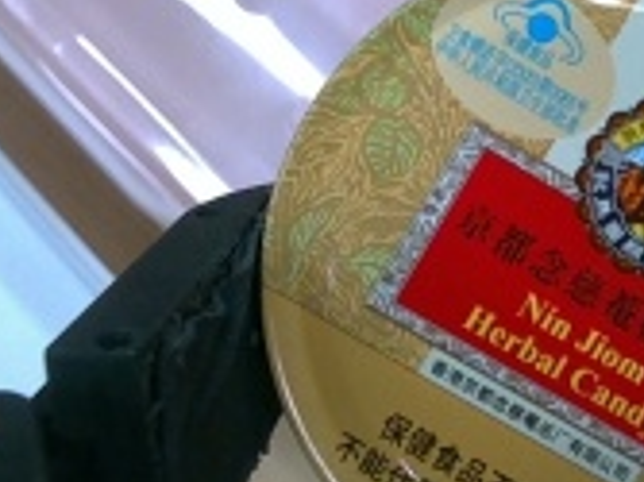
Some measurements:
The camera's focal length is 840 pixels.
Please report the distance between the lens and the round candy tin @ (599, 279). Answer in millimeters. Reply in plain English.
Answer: The depth of the round candy tin @ (599, 279) is 76 millimeters.
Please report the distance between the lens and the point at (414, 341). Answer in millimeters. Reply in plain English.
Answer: The depth of the point at (414, 341) is 80 millimeters.
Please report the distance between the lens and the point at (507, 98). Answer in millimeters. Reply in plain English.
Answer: The depth of the point at (507, 98) is 77 millimeters.
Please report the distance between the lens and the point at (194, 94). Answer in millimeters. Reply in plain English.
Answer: The depth of the point at (194, 94) is 304 millimeters.
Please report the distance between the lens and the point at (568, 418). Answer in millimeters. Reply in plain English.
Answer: The depth of the point at (568, 418) is 78 millimeters.
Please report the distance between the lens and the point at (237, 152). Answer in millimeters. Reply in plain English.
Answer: The depth of the point at (237, 152) is 299 millimeters.
